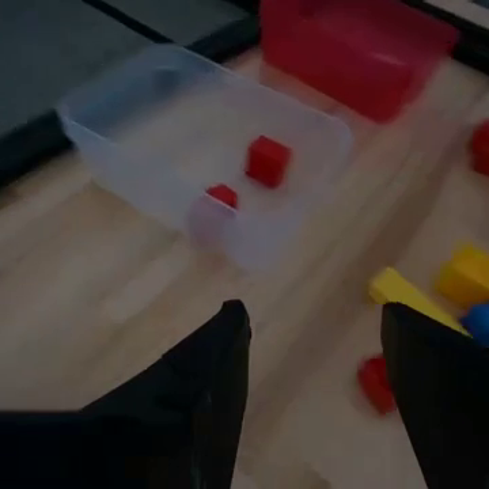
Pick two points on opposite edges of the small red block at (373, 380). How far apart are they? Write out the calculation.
Real size ~ 3.5 cm
Edge pixels: (368, 358), (382, 414)
Size in pixels = sqrt((382 - 368)**2 + (414 - 358)**2) = 58 px
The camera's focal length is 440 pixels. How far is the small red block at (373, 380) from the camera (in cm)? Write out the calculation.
Distance from the camera = focal length * real size / size in pixels = 440 * 3.5 / 58 = 26.6 cm
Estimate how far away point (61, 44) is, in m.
1.868
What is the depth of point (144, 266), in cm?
31.4
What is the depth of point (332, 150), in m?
0.351
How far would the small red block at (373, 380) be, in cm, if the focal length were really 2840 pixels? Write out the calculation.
Distance from the camera = focal length * real size / size in pixels = 2840 * 3.5 / 58 = 171.4 cm
